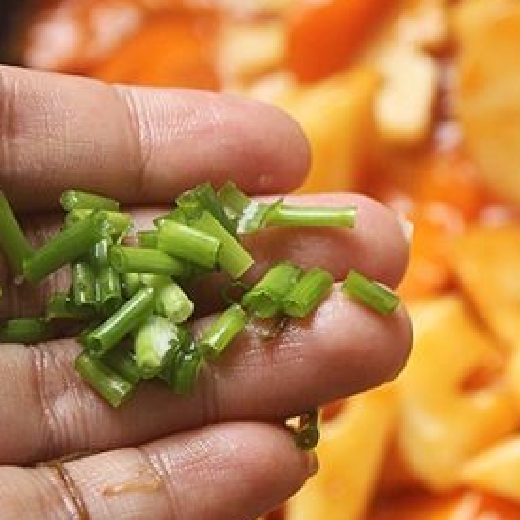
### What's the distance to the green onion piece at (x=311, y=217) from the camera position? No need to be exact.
321 mm

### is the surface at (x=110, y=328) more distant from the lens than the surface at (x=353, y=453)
No

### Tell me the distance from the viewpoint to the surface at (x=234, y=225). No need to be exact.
320 mm

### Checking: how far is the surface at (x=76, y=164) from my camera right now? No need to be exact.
326 mm

